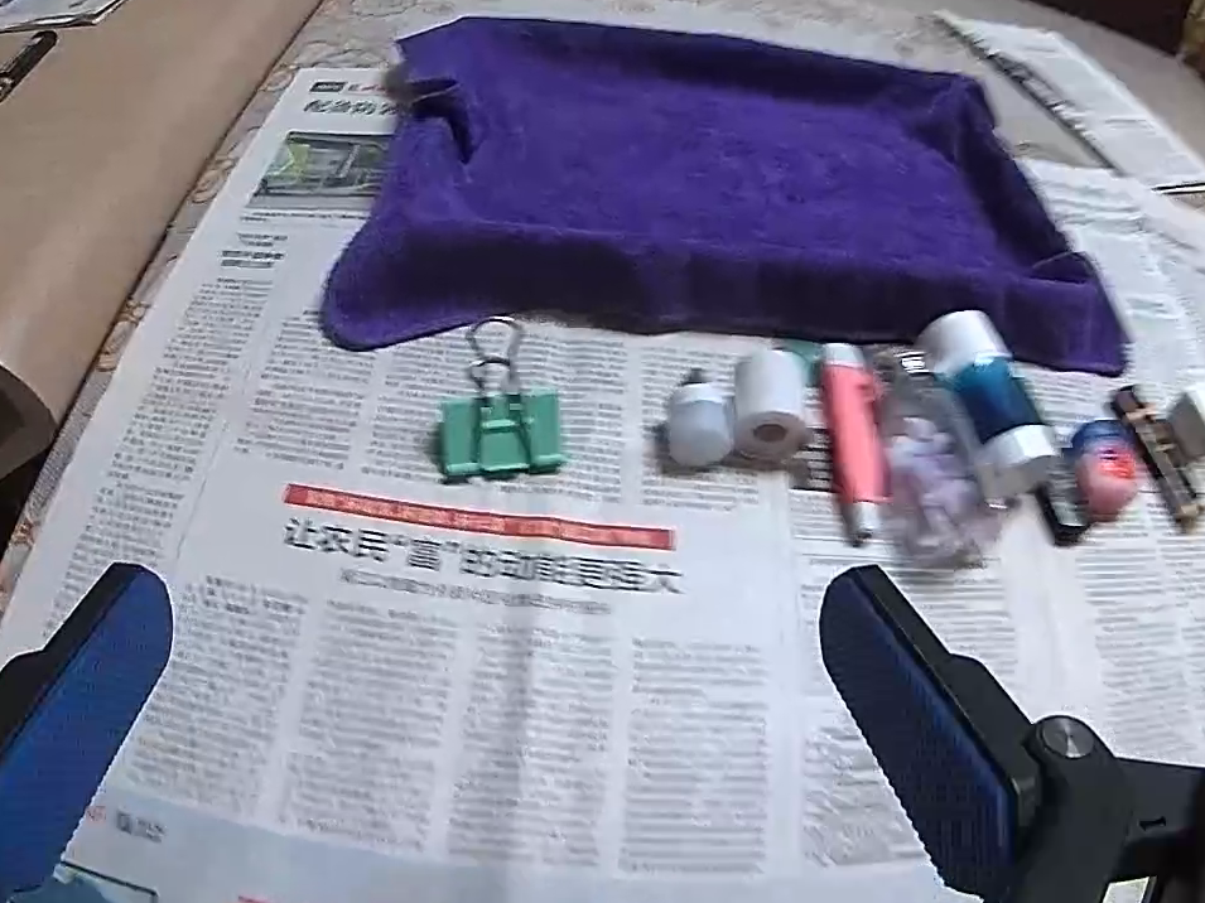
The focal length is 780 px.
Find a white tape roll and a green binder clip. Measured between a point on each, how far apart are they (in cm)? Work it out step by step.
White tape roll: pixel (772, 392), depth: about 26.4 cm
Green binder clip: pixel (506, 428), depth: about 26.7 cm
Offset across the image: about 9.6 cm
Depth offset = 26.7 - 26.4 = 0.3 cm
Distance = sqrt(offset across the image^2 + depth offset^2) = sqrt(9.6^2 + 0.3^2) = 9.6 cm
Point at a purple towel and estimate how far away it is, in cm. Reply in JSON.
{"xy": [625, 177], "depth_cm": 38.3}
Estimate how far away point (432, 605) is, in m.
0.237
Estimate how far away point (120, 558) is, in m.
0.242
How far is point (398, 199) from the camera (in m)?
0.321
